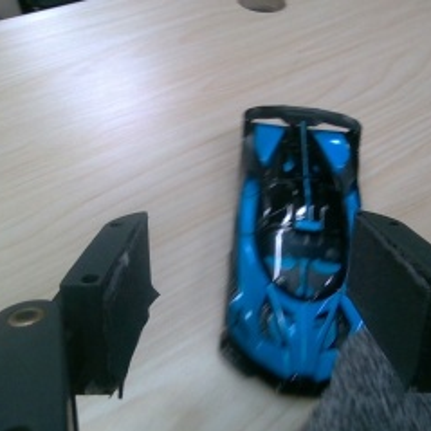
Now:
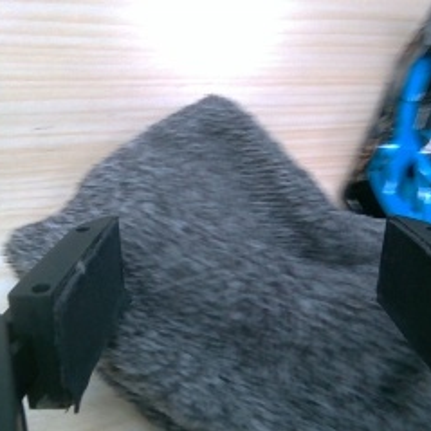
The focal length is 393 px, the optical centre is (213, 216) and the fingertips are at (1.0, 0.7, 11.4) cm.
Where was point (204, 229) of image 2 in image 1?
out of view
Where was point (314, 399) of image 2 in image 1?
out of view
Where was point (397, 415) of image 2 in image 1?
out of view
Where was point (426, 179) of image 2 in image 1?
[283, 312]
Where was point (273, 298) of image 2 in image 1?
out of view
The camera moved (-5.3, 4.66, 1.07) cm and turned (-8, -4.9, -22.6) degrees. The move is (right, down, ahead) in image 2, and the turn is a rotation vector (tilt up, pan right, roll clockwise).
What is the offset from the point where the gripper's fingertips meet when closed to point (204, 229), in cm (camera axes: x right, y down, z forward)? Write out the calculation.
Match in image 1: out of view, so can't triangulate
Estimated depth ≈ 12.9 cm
Right of the camera = (x - centre x) · depth / focal length = (204 - 213) · 12.9 / 393 = -0.3 cm
Down from the camera = (y - centre y) · depth / focal length = (229 - 216) · 12.9 / 393 = 0.4 cm
From the fingertips = (right, down, depth) - fingertips = (-0.3, 0.4, 12.9) - (1.0, 0.7, 11.4) = (-1.3, -0.3, 1.5) cm
Between the fingers? no
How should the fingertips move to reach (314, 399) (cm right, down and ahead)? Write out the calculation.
Match in image 1: out of view, so can't triangulate
Estimated depth ≈ 10.3 cm
Right of the camera = (x - centre x) · depth / focal length = (314 - 213) · 10.3 / 393 = 2.6 cm
Down from the camera = (y - centre y) · depth / focal length = (399 - 216) · 10.3 / 393 = 4.8 cm
From the fingertips = (right, down, depth) - fingertips = (2.6, 4.8, 10.3) - (1.0, 0.7, 11.4) = (1.6, 4.1, -1.1) cm
Between the fingers? no
